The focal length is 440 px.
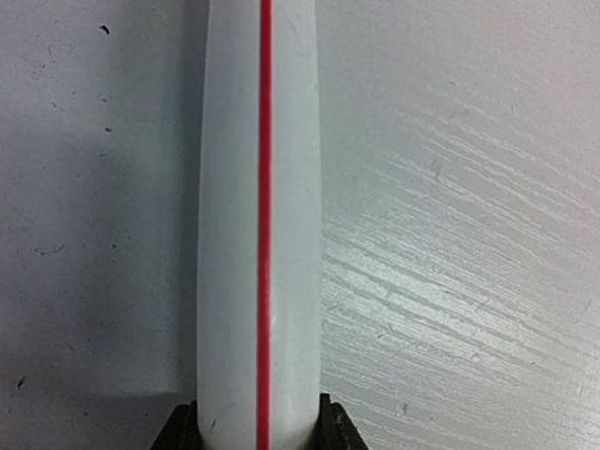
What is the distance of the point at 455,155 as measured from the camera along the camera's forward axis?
0.11 metres

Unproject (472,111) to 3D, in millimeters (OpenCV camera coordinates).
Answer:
(48, -30, 112)

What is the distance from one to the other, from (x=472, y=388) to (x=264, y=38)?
99mm

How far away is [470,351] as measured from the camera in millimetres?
106

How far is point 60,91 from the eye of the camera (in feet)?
0.33

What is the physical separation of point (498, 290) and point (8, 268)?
0.13 m

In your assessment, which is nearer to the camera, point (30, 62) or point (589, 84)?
point (30, 62)

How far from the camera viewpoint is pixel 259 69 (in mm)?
83

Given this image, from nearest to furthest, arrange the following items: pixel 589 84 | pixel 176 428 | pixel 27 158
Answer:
pixel 176 428
pixel 27 158
pixel 589 84

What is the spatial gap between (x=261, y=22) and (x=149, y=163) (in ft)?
0.14

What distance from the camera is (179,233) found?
10.0cm

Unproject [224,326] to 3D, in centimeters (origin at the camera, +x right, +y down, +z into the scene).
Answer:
(-1.3, 1.8, 7.7)

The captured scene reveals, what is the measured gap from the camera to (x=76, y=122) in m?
0.10

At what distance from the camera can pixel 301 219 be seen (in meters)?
0.08

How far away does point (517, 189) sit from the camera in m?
0.11

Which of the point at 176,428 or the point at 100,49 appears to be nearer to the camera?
the point at 176,428

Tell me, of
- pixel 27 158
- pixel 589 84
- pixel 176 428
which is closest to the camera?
pixel 176 428

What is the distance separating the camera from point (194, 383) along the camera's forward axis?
9.7 centimetres

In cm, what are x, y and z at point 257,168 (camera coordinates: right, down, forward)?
(-0.8, -1.0, 8.0)

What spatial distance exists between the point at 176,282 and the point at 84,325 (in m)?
0.03

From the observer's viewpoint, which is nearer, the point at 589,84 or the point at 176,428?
the point at 176,428

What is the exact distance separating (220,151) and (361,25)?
5.8 centimetres
